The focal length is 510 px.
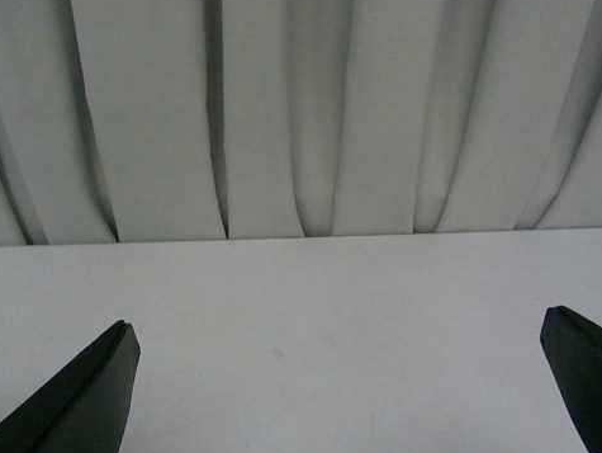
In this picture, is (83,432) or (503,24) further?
(503,24)

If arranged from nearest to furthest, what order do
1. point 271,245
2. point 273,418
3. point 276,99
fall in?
point 273,418 < point 276,99 < point 271,245

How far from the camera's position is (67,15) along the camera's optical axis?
1.395ft

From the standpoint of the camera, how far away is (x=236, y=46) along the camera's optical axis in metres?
0.44

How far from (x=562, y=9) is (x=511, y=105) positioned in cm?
9.4

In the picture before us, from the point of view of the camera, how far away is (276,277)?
1.773ft

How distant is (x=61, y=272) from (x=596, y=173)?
59.8 centimetres

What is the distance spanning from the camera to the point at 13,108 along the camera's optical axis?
46.2cm

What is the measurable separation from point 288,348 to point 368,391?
0.08m

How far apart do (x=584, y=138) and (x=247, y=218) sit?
37.3 centimetres

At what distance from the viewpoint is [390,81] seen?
47.2 centimetres

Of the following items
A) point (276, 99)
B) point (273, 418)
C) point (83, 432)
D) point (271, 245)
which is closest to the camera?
point (83, 432)

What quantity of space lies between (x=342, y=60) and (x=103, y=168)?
0.876 ft

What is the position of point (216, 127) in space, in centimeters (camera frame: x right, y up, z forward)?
(-8.6, 10.0, 50.6)

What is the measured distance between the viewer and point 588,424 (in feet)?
0.30

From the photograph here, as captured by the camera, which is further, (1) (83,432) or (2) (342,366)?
(2) (342,366)

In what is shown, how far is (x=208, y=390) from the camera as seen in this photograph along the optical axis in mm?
414

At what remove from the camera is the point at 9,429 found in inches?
2.71

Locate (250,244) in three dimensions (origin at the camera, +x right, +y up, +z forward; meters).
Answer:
(-0.060, -0.020, 0.589)

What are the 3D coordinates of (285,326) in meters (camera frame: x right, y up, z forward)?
(-0.015, -0.094, 0.479)

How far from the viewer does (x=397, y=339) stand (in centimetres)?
46.9

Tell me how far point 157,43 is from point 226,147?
12.1cm
